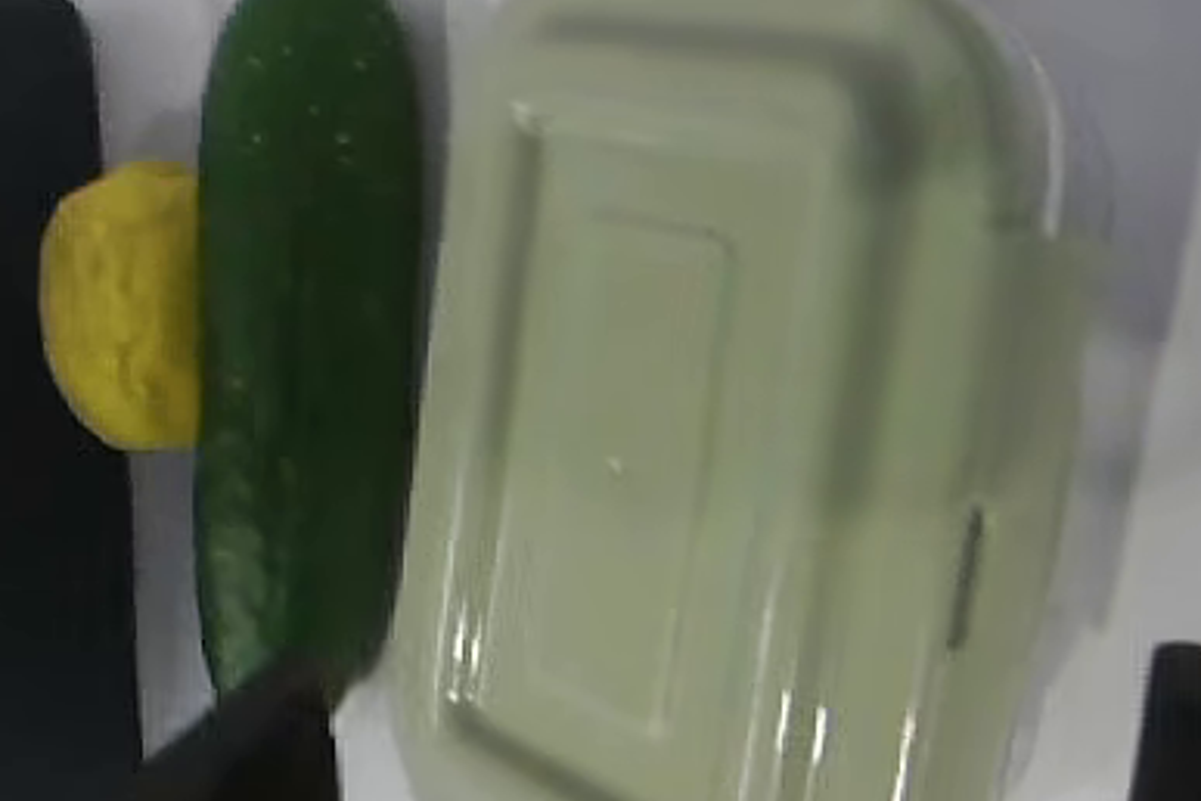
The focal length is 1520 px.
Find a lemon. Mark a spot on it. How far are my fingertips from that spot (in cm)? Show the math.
Where the fingertips would meet: at (724, 753), depth ≈ 12.1 cm
Lemon: at (122, 312), depth ≈ 34.9 cm
Ahead = object depth - fingertip depth = 34.9 - 12.1 = 22.8 cm
Right of the fingertips ≈ -13.9 cm
Down from the fingertips ≈ -5.3 cm
Straight-line distance = √(ahead² + right² + down²) = √(22.8² + (-13.9)² + (-5.3)²) = 27.2 cm
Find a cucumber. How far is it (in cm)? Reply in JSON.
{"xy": [308, 110], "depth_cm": 30.6}
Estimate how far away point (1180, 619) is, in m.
0.224
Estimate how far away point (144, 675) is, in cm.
42.5
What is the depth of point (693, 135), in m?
0.199
